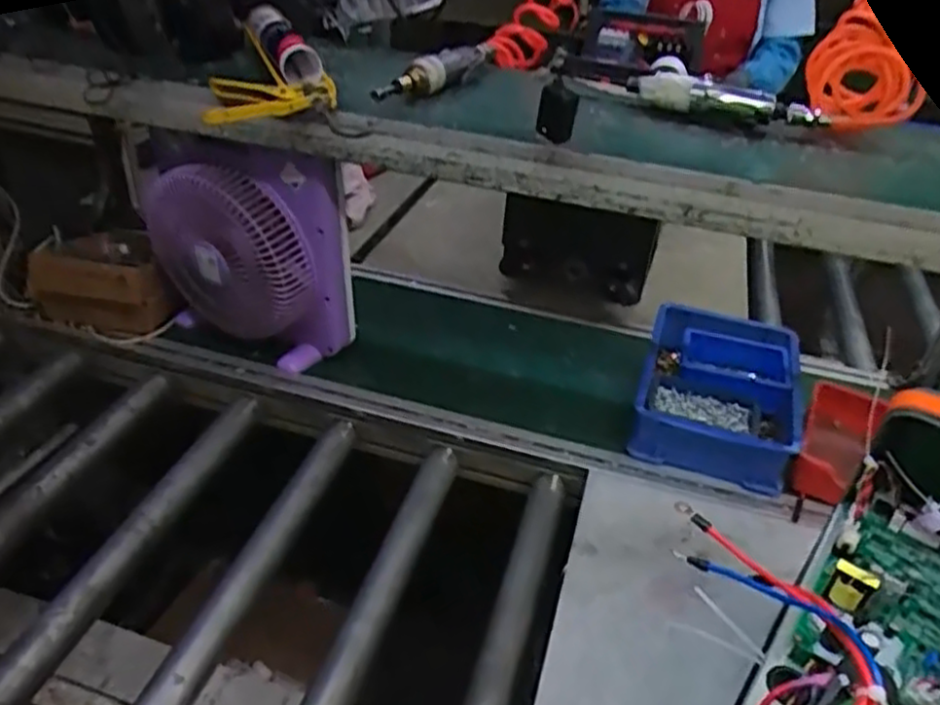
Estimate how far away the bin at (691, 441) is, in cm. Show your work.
Edge pixels: (638, 382), (802, 424)
Actual span across the line of sight ≈ 24.5 cm
Span in the image = √((802 − 638)² + (424 − 382)²) = 169 px
Focal length ≈ 740 px
Distance = focal length × actual span ÷ span in the image = 740 × 24.5 ÷ 169 = 107.3 cm
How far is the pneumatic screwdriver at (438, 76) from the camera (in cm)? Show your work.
Edge pixels: (375, 101), (488, 44)
Actual span across the line of sight ≈ 16.6 cm
Span in the image = √((488 − 375)² + (101 − 44)²) = 127 px
Distance = focal length × actual span ÷ span in the image = 740 × 16.6 ÷ 127 = 96.7 cm
